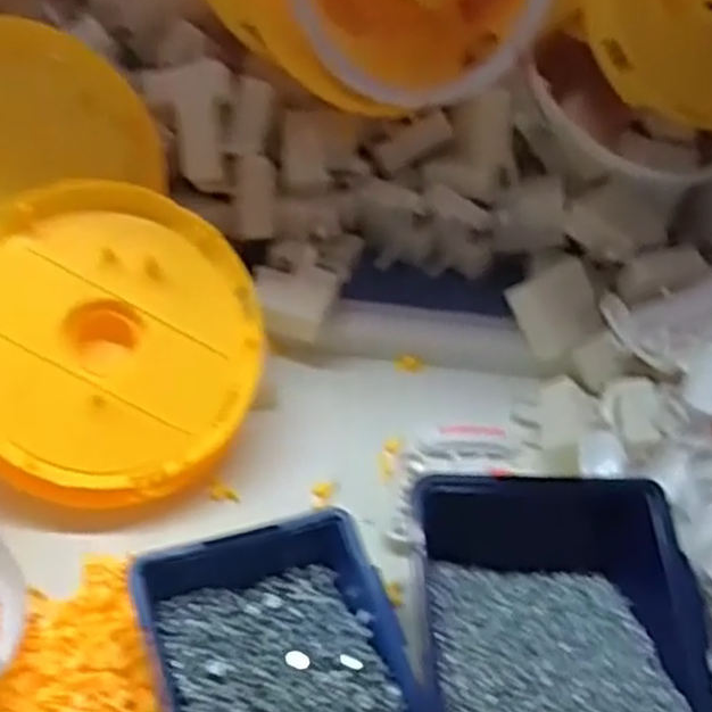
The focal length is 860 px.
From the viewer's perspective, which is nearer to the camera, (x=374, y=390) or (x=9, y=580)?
(x=9, y=580)

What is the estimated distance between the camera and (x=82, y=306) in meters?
0.527

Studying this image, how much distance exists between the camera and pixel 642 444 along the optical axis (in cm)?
53.9

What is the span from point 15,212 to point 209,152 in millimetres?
157

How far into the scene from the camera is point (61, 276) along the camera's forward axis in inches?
20.76

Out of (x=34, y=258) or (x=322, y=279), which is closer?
(x=34, y=258)

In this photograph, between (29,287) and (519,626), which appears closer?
(519,626)

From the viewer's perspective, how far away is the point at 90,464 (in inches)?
19.68

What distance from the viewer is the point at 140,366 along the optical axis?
1.730 ft

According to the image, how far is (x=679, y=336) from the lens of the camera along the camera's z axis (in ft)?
1.869

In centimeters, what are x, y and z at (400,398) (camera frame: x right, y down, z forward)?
(3.2, 3.3, 63.2)

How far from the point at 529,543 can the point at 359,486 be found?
121mm

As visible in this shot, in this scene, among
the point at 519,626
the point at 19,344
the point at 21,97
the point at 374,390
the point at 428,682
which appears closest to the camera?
the point at 428,682

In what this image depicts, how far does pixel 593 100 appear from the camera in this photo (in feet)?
2.257

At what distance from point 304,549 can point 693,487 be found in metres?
0.227

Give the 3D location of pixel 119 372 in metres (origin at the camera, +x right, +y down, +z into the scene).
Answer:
(-0.146, 0.011, 0.524)

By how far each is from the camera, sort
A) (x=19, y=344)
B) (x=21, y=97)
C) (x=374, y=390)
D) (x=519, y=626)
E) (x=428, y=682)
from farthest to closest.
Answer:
(x=374, y=390), (x=21, y=97), (x=19, y=344), (x=519, y=626), (x=428, y=682)

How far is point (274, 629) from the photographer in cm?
43.4

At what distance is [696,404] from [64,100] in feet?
1.465

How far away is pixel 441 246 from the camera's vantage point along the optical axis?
679 mm

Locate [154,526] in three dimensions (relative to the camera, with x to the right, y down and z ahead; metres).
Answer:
(-0.125, 0.105, 0.514)

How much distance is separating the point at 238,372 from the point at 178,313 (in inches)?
2.08

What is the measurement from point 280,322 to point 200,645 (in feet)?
0.834
